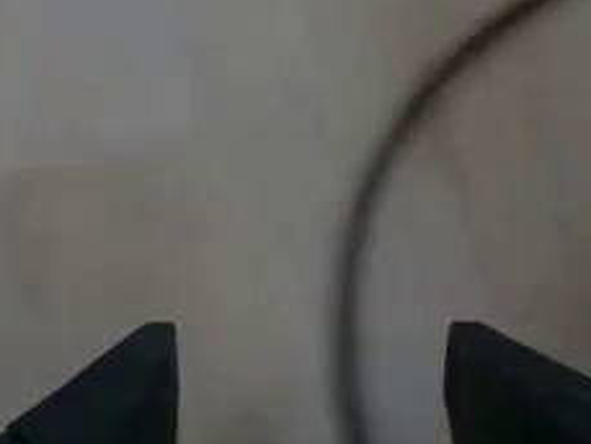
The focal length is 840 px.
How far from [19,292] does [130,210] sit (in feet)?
0.08

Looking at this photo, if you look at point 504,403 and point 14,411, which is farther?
point 14,411

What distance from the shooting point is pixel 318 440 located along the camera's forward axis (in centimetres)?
12.3

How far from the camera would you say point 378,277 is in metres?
0.13

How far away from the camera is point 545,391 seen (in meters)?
0.09

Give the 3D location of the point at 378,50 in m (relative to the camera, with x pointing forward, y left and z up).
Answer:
(0.150, -0.014, 0.030)

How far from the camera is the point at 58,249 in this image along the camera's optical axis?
0.479 ft

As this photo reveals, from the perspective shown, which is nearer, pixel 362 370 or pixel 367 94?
pixel 362 370

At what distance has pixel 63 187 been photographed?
0.497 feet

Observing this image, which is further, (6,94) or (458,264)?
(6,94)

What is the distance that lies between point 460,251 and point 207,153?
47 millimetres

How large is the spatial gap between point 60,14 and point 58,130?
0.094 ft

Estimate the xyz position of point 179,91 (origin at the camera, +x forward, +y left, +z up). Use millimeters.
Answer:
(155, 22, 24)

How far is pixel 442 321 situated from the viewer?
12.8 centimetres

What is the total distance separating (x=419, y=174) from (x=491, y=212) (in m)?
0.01

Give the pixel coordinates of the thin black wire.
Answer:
(362, 238)

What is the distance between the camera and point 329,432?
124 mm

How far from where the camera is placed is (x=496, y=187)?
5.32 inches
